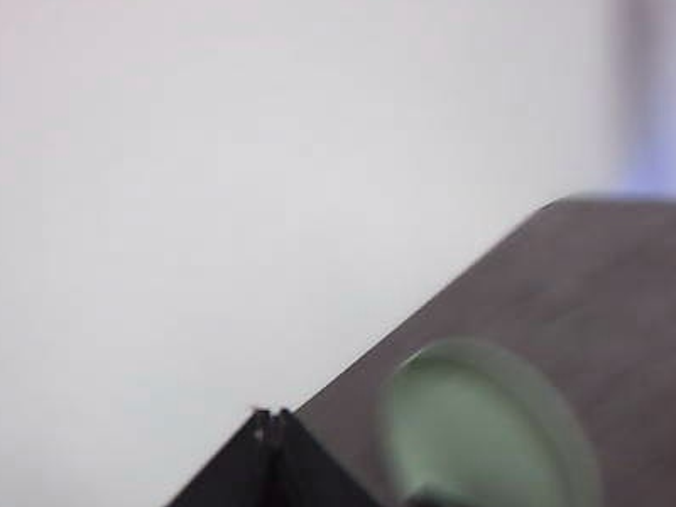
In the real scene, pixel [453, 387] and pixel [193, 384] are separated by 12.8 in, point to point.
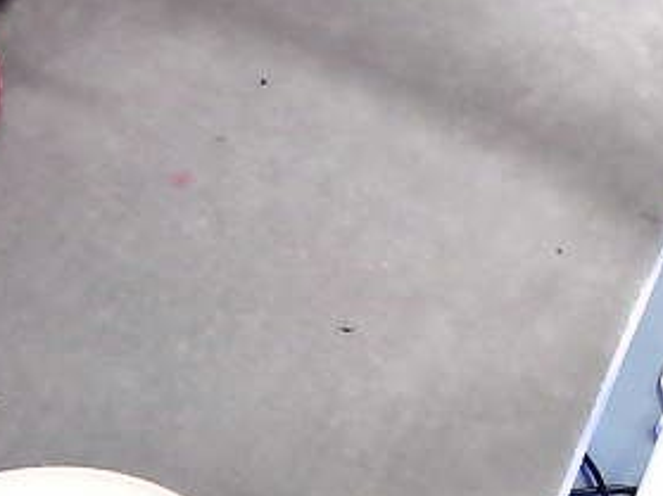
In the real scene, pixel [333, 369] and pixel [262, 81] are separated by 8.0 in, point to point.
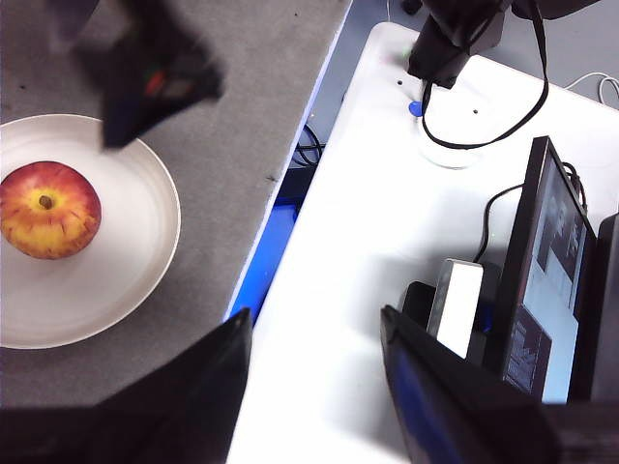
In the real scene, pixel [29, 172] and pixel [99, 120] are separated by 3.2 in, point to point.
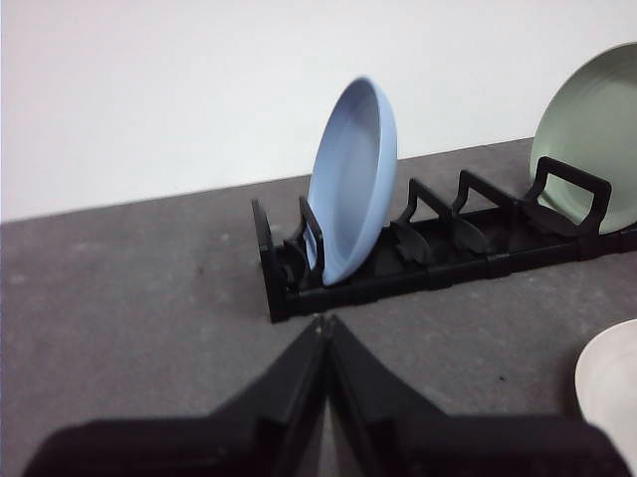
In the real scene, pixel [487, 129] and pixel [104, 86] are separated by 24.8 in, point to point.
